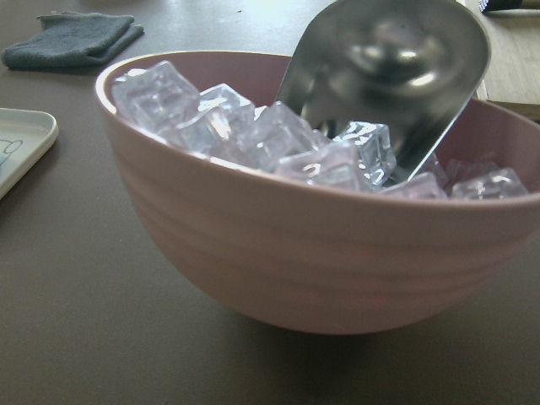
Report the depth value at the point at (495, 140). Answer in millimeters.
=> 195 mm
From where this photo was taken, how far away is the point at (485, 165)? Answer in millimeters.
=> 194 mm
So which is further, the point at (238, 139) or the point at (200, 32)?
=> the point at (200, 32)
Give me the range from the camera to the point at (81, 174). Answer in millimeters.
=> 322 mm
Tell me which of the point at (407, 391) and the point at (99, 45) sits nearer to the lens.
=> the point at (407, 391)
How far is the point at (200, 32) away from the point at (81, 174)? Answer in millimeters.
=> 261 mm
